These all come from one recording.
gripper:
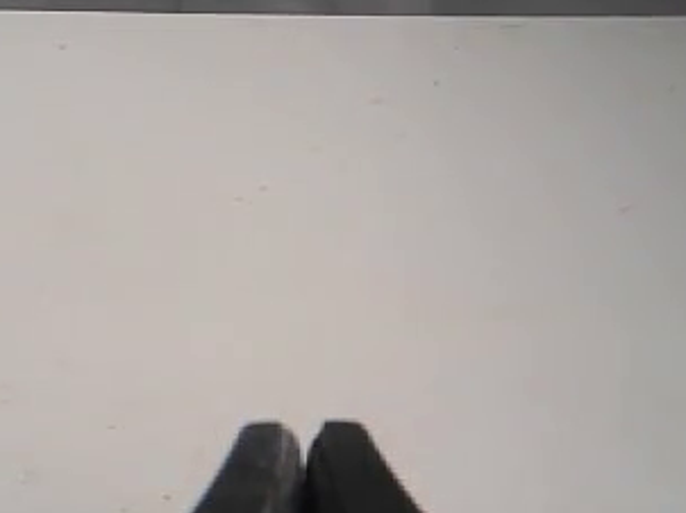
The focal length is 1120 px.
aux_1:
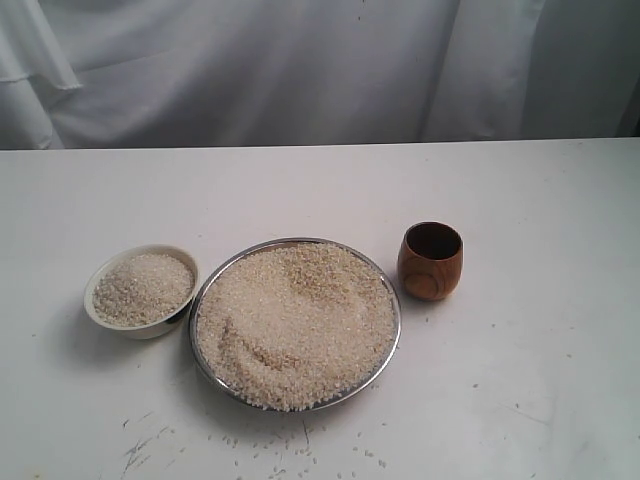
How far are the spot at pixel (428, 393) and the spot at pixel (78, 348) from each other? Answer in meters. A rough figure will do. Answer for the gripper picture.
0.13 m.
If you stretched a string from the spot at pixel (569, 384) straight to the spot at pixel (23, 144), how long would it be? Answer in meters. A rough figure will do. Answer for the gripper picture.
0.29 m.
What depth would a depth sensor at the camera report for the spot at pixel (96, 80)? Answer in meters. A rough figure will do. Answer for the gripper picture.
0.61 m.
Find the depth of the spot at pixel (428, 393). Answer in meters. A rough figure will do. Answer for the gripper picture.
0.41 m.
